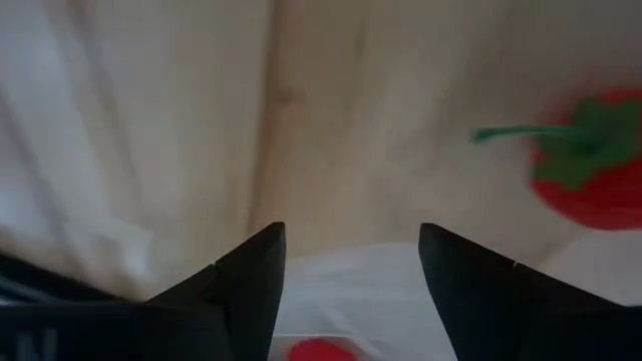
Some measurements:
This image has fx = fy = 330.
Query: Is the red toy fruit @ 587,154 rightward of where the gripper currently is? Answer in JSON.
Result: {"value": true}
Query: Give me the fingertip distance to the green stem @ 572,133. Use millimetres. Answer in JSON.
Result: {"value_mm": 75}
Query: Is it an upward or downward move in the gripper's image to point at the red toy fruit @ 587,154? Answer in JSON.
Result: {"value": "up"}
